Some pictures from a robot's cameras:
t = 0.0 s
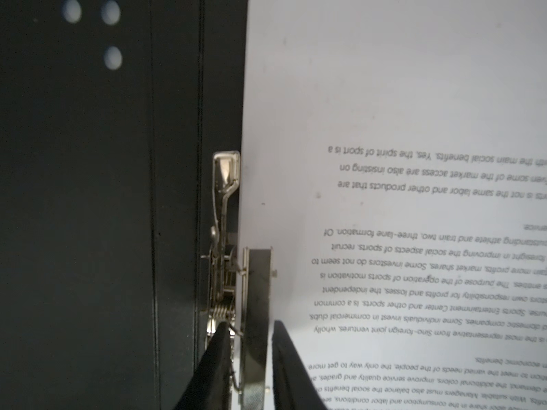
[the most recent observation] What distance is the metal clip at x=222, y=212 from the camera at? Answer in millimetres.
97 mm

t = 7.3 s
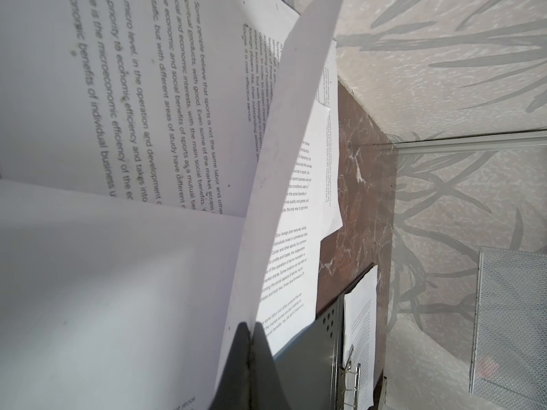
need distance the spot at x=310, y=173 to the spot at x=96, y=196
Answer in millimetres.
193 mm

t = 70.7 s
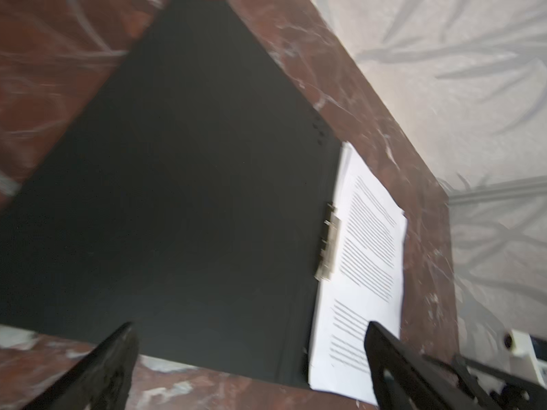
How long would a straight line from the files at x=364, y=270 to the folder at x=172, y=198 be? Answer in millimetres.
302 mm

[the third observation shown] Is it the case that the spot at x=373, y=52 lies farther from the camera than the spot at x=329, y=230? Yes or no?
yes

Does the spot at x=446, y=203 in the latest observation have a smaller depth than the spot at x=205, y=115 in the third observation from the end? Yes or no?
no

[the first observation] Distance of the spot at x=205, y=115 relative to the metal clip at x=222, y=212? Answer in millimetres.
37 mm

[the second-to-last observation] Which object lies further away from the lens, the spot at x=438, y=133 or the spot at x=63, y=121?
the spot at x=438, y=133

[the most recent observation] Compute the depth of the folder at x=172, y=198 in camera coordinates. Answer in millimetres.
174 mm

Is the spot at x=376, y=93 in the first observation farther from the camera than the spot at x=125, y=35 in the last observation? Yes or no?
no

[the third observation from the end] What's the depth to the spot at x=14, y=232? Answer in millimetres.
90 mm

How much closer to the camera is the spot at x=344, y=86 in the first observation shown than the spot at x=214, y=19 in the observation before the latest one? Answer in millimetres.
33 mm

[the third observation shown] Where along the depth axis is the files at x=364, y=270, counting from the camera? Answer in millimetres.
364 mm

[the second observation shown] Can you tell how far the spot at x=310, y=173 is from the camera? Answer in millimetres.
241 mm

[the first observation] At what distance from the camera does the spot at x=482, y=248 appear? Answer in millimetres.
109 mm

